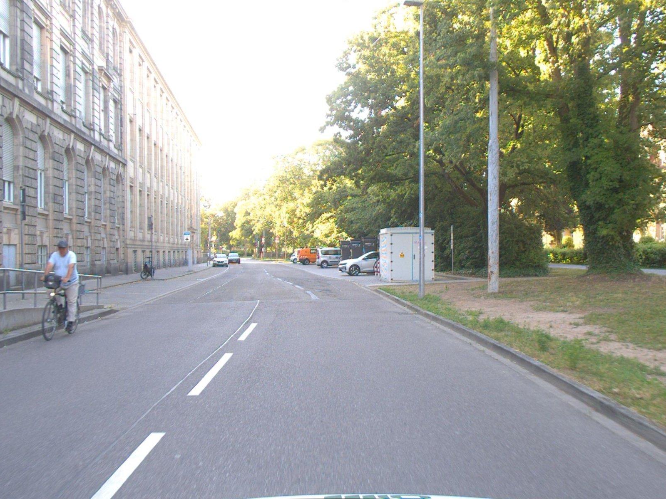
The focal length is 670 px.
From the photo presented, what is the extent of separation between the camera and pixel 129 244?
43314 mm

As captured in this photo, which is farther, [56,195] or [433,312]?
[56,195]

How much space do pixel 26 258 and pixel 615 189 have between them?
69.3ft

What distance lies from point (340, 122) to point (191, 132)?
50.5 meters

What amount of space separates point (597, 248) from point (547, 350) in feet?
46.4

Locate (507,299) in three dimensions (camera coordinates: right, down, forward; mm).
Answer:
(4844, 1327, 18630)

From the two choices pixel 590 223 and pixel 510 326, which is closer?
pixel 510 326

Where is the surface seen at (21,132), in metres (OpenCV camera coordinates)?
(-11.50, -4.14, 24.95)

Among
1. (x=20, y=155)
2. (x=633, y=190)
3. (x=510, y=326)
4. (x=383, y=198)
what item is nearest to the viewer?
(x=510, y=326)

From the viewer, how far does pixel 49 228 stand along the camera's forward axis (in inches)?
1120

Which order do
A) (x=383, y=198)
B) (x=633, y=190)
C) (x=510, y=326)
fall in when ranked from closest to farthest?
(x=510, y=326) < (x=633, y=190) < (x=383, y=198)

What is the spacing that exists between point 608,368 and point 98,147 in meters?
32.1

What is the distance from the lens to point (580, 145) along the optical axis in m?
22.9

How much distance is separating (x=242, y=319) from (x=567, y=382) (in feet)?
30.3

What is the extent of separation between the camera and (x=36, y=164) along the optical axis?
26.2 metres

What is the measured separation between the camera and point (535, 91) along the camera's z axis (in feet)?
71.2

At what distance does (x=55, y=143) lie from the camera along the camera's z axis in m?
28.6

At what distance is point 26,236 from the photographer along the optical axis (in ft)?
82.4

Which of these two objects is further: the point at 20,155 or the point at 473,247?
the point at 473,247

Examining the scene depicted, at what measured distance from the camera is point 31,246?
25.6m

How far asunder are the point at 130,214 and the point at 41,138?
16145 mm

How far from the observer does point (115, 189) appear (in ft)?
132

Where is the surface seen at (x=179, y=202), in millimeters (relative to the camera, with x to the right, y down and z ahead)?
(-15823, -4575, 69313)
